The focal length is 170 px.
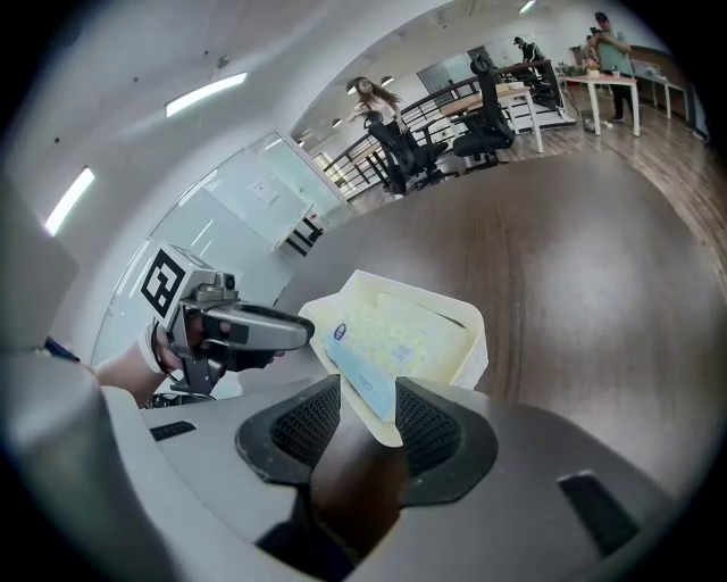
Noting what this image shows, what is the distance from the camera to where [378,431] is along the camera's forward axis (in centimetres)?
10.9

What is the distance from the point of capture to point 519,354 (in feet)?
0.48

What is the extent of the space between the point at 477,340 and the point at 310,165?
4178 millimetres

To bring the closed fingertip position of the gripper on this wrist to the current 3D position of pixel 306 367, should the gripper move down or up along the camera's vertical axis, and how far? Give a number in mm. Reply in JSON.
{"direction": "down", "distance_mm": 113}

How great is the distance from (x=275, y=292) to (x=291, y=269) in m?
0.49

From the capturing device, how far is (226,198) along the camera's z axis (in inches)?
81.26

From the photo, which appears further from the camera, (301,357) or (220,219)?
(220,219)

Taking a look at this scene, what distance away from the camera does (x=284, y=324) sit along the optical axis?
0.530ft

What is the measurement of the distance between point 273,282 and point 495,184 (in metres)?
2.98

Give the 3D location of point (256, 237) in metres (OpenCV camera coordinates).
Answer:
(-1.771, -0.929, 2.444)

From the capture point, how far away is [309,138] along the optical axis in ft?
13.22

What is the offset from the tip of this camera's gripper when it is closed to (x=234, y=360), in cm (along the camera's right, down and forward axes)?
(-15.6, 3.0, 6.9)

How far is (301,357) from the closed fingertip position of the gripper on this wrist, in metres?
0.34

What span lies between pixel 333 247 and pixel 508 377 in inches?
26.18

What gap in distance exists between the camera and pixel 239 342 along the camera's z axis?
0.467 ft

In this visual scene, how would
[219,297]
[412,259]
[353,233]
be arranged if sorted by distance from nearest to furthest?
[219,297], [412,259], [353,233]

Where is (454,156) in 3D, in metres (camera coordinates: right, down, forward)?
(1.342, -2.059, 1.980)

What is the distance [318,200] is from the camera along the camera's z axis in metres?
3.25

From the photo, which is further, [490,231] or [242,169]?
[242,169]

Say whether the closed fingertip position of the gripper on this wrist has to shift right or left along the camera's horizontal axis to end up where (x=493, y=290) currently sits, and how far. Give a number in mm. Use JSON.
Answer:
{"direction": "right", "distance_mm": 186}

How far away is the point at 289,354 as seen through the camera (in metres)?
0.43

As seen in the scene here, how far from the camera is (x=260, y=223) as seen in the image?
8.146ft

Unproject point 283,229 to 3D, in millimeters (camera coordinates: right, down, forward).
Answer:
(-1445, -1151, 2764)

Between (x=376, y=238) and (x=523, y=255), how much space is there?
0.37 m

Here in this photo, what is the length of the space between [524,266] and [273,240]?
3162mm

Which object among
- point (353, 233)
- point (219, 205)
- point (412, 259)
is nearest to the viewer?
point (412, 259)

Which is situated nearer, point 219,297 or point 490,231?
point 219,297
